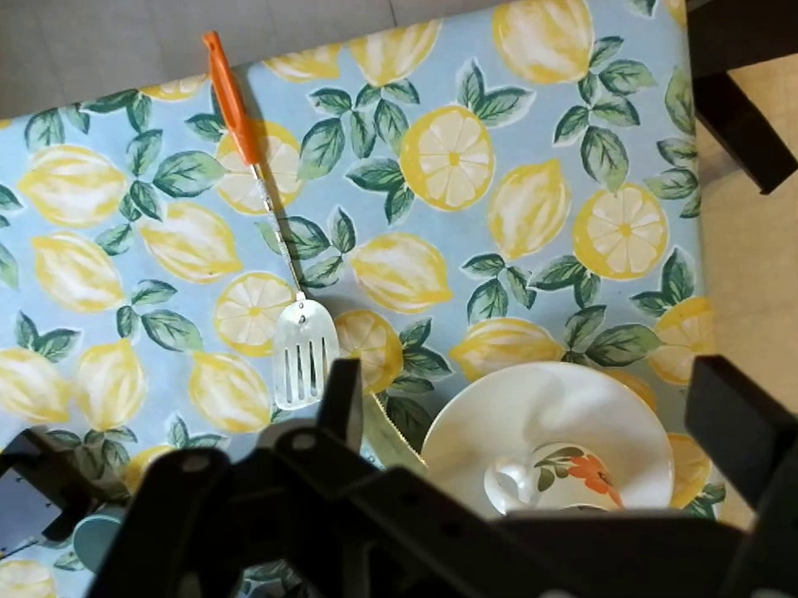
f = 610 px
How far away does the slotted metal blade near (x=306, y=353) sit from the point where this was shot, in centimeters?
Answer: around 51.4 centimeters
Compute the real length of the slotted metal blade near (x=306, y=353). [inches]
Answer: around 3.6 inches
